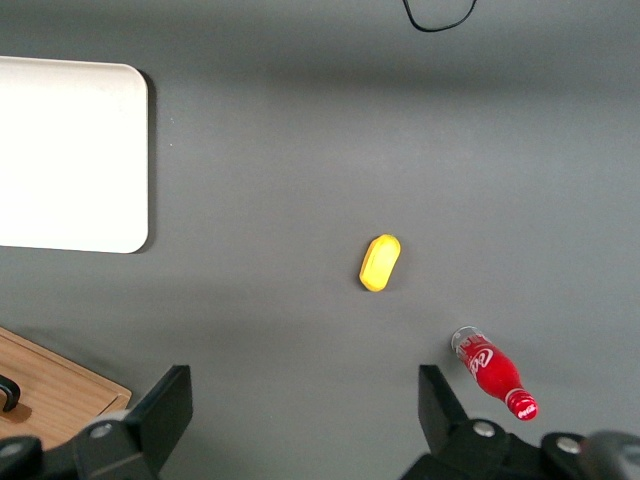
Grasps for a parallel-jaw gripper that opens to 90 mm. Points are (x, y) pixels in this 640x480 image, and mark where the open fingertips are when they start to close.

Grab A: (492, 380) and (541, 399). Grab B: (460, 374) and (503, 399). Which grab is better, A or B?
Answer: A

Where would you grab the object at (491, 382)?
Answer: [[486, 400], [538, 381]]

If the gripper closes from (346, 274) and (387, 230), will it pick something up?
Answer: No

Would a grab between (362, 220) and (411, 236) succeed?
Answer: No

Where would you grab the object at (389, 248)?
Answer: [[358, 252], [395, 267]]

